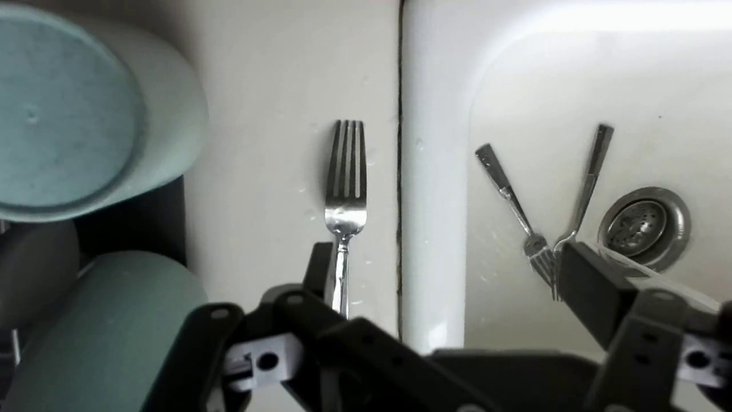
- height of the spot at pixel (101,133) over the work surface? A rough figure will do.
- 11 cm
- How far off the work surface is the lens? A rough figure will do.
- 28 cm
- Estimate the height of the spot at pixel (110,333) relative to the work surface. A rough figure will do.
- 11 cm
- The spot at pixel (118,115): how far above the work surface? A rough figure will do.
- 11 cm
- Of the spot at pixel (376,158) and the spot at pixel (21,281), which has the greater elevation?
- The spot at pixel (21,281)
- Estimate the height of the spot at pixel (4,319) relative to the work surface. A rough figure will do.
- 10 cm
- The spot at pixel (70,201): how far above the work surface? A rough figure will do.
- 11 cm
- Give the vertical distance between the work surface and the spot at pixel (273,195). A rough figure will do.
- 0 cm
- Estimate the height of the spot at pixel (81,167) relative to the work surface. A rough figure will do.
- 11 cm
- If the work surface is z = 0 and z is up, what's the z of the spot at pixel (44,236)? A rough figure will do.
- 9 cm
